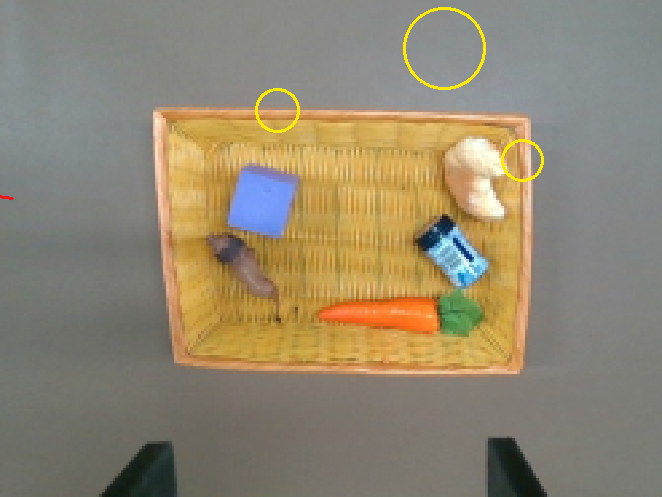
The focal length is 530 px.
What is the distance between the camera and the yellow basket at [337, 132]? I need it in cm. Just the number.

56.7

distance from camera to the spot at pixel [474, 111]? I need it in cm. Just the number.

59.7

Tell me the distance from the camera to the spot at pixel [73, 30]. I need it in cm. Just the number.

62.2

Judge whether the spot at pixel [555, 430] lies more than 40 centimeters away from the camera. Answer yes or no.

Yes.

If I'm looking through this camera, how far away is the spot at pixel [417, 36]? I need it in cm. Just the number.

59.0

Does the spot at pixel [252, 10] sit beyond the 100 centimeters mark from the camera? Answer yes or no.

No.

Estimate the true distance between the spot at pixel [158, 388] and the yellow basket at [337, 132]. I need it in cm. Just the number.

39.1

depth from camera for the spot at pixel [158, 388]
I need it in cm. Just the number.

68.0

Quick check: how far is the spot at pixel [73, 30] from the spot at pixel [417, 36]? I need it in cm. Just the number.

39.0

